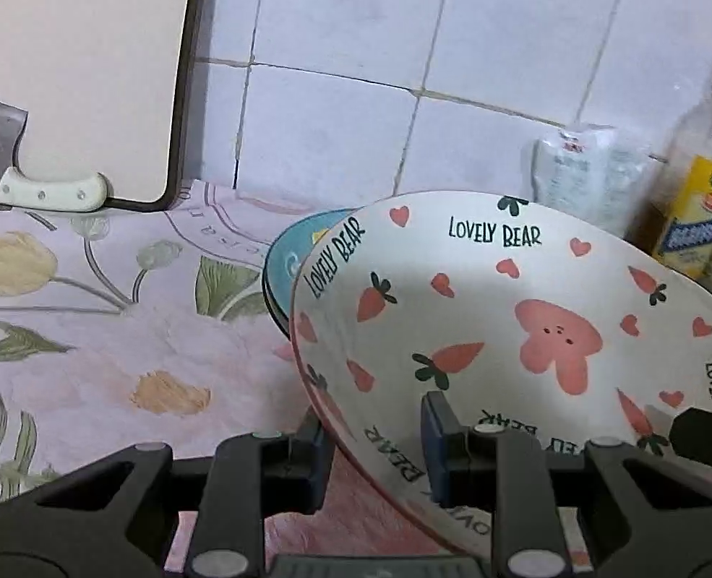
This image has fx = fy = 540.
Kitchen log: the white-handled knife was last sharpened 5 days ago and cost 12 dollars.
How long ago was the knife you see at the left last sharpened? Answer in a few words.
5 days ago
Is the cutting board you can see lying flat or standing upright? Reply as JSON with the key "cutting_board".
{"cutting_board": "upright"}
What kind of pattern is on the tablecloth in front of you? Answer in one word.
Floral
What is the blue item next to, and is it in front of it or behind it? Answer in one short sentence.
The blue item is behind the large white plate with the bear design.
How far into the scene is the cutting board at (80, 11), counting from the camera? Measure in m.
It's roughly 0.363 m from the lens.
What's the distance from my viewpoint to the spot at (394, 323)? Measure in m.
The camera is 0.208 m from the spot at (394, 323).
